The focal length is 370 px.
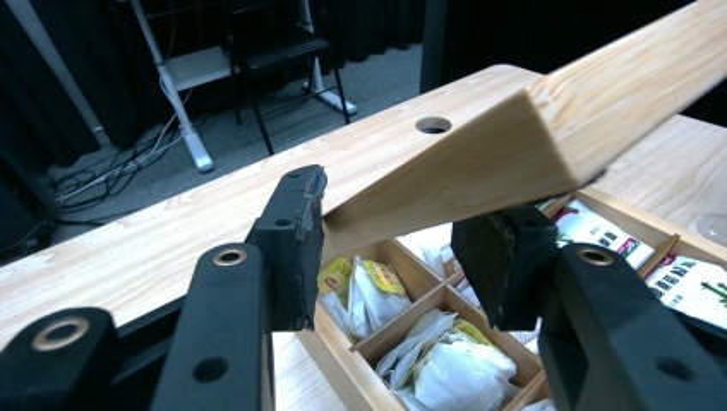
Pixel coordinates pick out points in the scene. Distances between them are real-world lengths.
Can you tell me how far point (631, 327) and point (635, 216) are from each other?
0.246 m

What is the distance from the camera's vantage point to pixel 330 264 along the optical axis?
10.08 inches

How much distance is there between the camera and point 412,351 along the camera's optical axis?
0.198 metres

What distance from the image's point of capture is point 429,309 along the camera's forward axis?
221 millimetres

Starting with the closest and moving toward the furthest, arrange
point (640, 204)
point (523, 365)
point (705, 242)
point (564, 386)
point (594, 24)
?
1. point (564, 386)
2. point (523, 365)
3. point (705, 242)
4. point (640, 204)
5. point (594, 24)

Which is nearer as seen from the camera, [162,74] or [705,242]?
[705,242]

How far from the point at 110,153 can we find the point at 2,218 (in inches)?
30.46

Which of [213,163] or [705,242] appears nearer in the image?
[705,242]

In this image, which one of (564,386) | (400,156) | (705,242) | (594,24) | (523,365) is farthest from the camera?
(594,24)

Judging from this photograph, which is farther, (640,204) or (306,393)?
(640,204)

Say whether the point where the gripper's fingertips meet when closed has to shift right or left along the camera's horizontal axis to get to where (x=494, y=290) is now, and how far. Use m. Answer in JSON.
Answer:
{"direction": "right", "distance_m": 0.021}

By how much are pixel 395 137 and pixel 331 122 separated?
151.1 cm

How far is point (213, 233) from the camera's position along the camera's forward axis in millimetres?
385

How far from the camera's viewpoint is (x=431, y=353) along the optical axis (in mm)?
200

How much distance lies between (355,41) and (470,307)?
265.3 cm

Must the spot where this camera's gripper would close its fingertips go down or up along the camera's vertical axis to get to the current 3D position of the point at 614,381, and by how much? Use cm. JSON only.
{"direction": "down", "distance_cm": 2.3}

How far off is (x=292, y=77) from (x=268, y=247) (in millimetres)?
2471

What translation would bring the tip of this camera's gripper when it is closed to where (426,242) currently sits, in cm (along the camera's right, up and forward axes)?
(3.5, -2.4, 15.5)

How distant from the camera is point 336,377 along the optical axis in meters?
0.219

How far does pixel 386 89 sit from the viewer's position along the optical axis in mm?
2245

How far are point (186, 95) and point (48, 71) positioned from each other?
56.2 cm

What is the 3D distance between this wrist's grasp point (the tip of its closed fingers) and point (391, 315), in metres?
0.141

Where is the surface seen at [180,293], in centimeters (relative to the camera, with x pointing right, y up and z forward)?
(-16.2, -7.8, 32.8)

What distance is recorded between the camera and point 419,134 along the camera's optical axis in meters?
0.503

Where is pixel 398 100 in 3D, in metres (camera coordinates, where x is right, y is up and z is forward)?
(0.199, 0.604, 2.122)

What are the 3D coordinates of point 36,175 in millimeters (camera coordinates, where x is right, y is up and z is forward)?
(-1360, 127, 1536)

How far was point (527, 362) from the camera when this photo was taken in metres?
0.189
